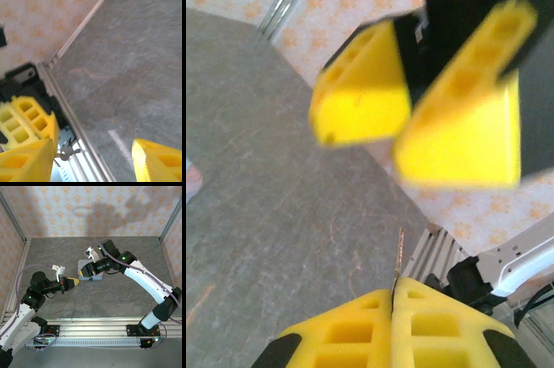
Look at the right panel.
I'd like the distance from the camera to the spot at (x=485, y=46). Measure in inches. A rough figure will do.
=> 4 inches
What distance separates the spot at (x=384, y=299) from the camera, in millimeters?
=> 80 millimeters
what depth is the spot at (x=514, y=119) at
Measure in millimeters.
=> 79 millimeters
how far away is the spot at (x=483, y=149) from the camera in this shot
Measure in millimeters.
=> 84 millimeters
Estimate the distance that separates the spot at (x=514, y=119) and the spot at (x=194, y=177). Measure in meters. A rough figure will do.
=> 0.32 meters
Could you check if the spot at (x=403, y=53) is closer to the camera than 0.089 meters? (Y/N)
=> N
